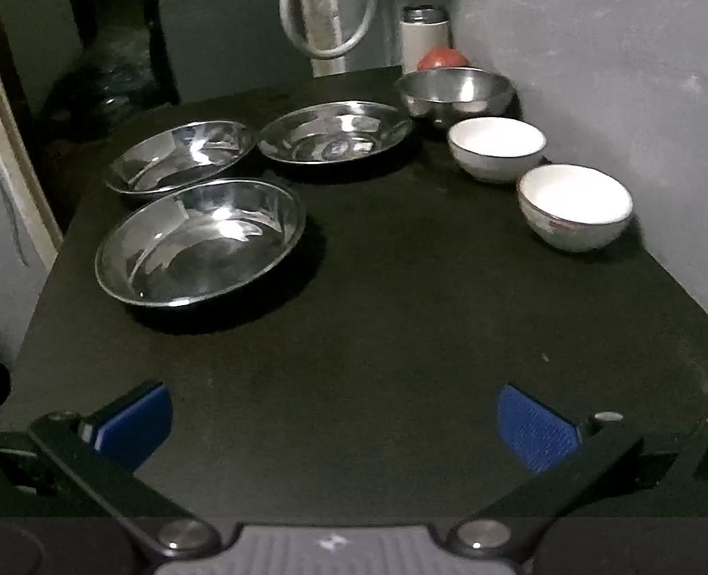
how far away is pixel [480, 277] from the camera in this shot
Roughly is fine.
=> around 35 centimeters
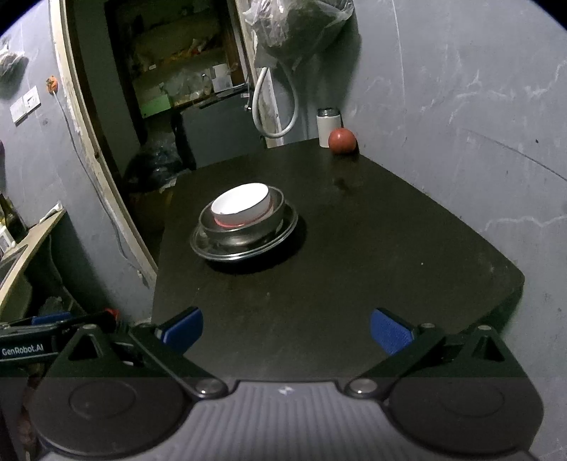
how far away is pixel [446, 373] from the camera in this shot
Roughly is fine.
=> around 5 centimeters
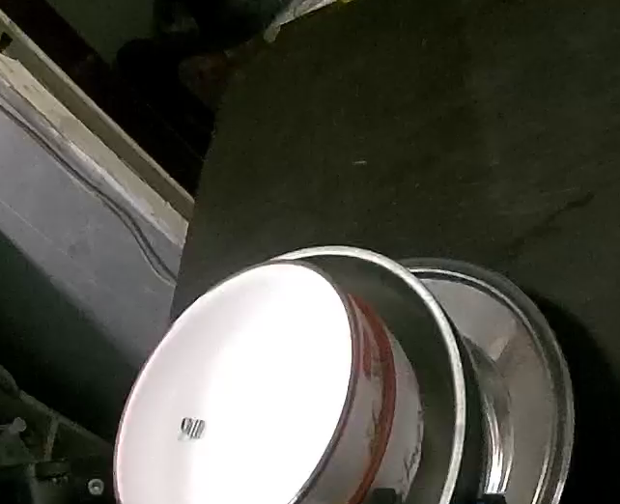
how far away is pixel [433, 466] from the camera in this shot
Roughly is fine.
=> around 15 centimeters
